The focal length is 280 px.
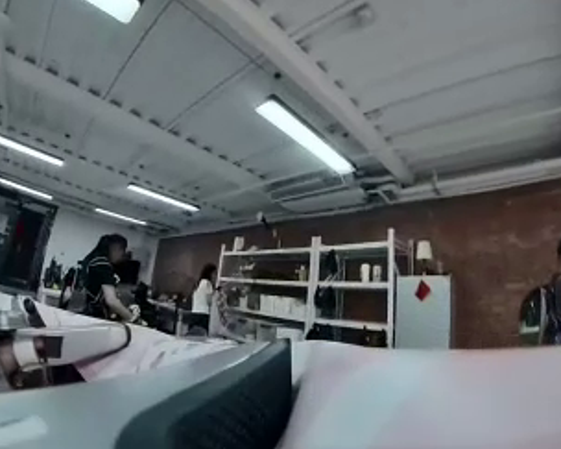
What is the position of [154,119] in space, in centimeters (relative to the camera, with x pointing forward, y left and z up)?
(274.0, 136.0, 109.8)

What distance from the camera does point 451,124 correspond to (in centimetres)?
216.0

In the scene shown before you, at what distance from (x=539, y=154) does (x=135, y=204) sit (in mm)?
5889

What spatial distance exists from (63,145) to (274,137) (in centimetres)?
320.6

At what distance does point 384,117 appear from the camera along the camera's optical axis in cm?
224.7

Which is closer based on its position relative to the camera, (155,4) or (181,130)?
(155,4)

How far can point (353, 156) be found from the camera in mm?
2793

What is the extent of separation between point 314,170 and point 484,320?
247.9cm

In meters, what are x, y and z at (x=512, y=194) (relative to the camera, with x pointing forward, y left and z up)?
(2.360, -2.427, 0.282)

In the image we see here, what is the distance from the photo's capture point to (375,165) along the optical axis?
302.5 centimetres

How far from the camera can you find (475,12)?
1.127 m

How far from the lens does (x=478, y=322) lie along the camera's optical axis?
7.616 feet

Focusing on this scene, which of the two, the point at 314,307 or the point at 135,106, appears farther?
the point at 314,307

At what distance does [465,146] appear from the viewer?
7.958ft

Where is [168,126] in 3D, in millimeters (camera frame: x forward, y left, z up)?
(2853, 1231, 1050)

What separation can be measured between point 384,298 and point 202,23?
3122mm

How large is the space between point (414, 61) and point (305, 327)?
275.6cm

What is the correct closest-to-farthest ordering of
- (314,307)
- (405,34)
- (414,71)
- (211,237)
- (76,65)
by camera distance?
1. (405,34)
2. (414,71)
3. (76,65)
4. (314,307)
5. (211,237)

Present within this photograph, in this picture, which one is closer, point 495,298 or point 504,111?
point 504,111

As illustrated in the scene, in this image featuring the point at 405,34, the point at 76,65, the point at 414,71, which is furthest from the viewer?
the point at 76,65

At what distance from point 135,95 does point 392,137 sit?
98.90 inches

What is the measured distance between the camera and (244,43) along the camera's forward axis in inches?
66.87

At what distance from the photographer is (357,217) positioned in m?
3.655
